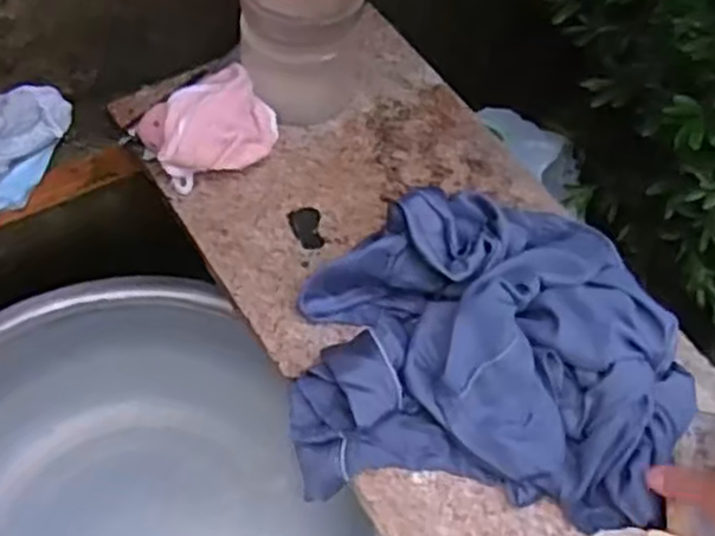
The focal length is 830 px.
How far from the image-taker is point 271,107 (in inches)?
29.31

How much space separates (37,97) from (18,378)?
25.2 centimetres

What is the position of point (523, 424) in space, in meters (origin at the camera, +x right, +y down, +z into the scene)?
(0.116, 0.109, 0.587)

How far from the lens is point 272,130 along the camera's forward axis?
72.6 centimetres

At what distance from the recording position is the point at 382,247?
62.0cm

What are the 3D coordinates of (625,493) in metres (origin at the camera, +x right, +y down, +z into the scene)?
(0.180, 0.152, 0.570)

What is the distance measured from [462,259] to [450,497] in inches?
6.69

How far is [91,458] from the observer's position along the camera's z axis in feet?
2.48

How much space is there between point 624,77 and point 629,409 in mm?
301

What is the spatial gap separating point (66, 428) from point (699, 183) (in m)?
0.59

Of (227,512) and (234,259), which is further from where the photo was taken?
(227,512)

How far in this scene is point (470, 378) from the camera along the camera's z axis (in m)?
0.59

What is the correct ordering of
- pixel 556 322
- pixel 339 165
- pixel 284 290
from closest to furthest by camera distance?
pixel 556 322, pixel 284 290, pixel 339 165

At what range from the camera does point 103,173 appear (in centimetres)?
73.8

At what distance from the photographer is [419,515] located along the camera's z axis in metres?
0.58

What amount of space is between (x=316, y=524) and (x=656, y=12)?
1.746 feet

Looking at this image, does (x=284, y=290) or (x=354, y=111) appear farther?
(x=354, y=111)

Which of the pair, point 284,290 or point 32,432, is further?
point 32,432

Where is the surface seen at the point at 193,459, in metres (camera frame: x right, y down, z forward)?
(-0.152, 0.178, 0.778)

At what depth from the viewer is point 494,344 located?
58.8 centimetres

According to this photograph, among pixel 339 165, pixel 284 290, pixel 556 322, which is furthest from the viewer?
pixel 339 165

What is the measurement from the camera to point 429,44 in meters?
1.16

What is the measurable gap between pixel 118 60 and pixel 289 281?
0.901ft
